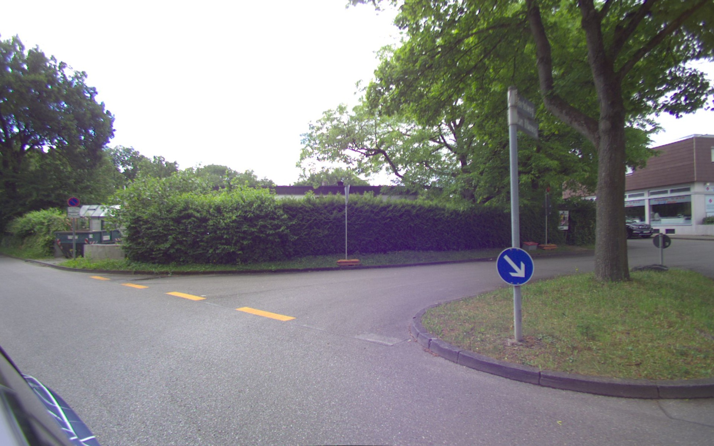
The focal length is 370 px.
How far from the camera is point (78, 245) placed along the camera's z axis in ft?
66.9

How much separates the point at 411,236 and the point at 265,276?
710 centimetres

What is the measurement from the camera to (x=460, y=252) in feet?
56.2

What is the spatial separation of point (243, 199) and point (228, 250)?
1.95 meters

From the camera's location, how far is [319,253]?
14826mm

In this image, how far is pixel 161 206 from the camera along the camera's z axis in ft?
46.1

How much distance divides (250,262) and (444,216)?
8836 millimetres

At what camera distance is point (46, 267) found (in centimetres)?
1627

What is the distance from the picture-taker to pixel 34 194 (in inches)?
1216

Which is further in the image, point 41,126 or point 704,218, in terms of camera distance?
point 41,126

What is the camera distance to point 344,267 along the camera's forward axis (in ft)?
45.3

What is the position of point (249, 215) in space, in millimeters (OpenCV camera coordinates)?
(-3649, -219, 13244)

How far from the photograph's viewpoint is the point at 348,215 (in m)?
15.0

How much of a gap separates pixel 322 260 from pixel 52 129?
32198 mm

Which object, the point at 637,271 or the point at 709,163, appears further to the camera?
the point at 709,163

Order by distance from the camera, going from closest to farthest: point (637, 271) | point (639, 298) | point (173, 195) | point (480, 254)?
point (639, 298)
point (637, 271)
point (173, 195)
point (480, 254)

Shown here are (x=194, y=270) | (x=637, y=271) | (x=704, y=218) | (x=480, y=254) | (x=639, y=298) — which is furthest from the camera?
(x=704, y=218)

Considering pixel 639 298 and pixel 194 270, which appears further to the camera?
pixel 194 270

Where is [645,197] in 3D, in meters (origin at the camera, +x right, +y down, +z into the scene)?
(24.50, -1.99, 30.90)

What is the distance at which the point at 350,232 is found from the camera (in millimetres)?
15196

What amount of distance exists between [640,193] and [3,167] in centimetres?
6003

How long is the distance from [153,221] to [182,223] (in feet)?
4.08

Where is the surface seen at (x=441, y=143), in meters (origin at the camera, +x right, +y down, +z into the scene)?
(5.95, -5.05, 24.55)
